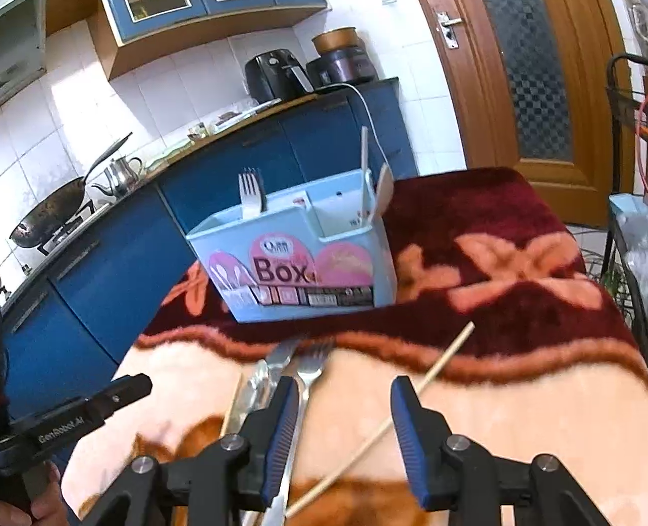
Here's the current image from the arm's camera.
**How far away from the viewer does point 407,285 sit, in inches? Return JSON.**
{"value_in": 12.2}

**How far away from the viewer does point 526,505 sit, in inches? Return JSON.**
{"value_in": 1.9}

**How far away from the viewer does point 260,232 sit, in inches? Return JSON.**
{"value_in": 10.4}

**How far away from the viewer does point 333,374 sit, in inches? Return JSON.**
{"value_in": 8.9}

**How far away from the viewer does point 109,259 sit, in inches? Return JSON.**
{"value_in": 26.1}

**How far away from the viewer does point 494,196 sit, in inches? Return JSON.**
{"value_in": 14.7}

